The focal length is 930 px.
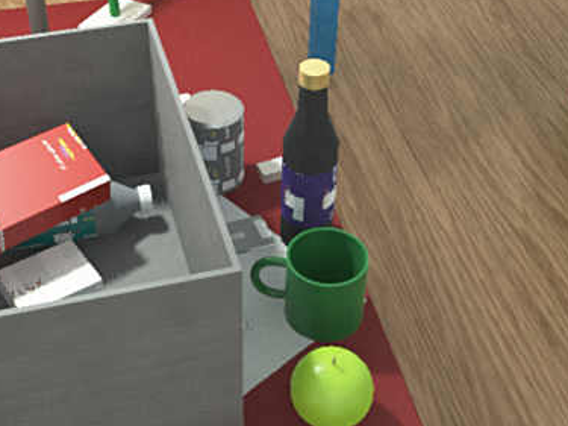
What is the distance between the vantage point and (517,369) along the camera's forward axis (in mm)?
1915

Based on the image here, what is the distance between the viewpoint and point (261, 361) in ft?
3.099

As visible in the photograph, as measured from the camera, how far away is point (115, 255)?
104.5 cm

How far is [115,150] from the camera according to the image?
3.649 ft

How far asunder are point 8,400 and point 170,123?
1.123 ft

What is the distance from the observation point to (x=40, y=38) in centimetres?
98.3

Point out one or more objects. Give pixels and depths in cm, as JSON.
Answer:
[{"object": "box", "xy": [49, 276], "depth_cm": 98.1}, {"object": "bottle", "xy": [309, 156], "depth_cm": 96.6}, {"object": "can", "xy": [218, 137], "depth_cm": 106.4}]

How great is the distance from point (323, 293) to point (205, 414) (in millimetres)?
168

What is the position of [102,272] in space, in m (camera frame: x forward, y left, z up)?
(1.025, 0.201, -0.066)

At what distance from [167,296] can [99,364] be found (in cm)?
8.8

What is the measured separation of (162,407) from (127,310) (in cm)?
13.3

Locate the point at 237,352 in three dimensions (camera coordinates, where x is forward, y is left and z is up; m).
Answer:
(0.796, 0.040, -0.118)

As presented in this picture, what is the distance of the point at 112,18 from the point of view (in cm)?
140.5

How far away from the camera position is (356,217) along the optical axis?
2.234 metres

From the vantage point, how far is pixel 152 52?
3.334ft
